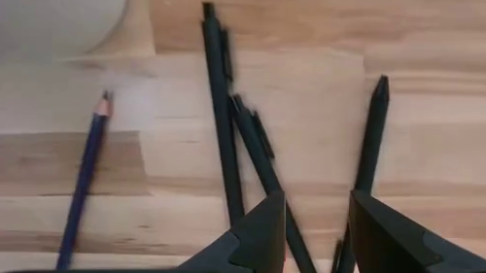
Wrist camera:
range to the thin dark stick near (103, 109) from gripper tips: 16cm.
the black pen near (379, 101) horizontal side vs hand: Right.
the black pen near (379, 101) depth along approach from fingertips: 8cm.
EE-frame vertical error the black pen near (379, 101): 2cm up.
